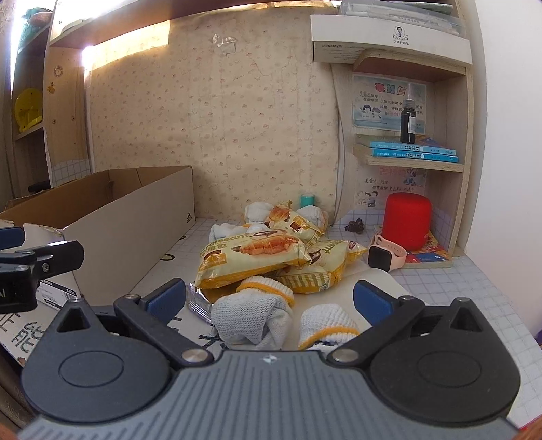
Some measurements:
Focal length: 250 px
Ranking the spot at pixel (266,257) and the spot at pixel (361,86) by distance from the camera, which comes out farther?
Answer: spot at pixel (361,86)
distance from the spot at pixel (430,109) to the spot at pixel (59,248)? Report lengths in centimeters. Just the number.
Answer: 52.2
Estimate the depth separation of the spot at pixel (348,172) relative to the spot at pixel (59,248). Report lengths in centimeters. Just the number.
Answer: 31.8
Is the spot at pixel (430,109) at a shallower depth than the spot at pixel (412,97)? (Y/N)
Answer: N.
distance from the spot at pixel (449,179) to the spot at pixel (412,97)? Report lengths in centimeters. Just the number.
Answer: 14.1
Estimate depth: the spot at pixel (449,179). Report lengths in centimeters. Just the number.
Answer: 33.1
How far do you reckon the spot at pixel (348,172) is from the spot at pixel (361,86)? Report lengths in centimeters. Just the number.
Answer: 15.5
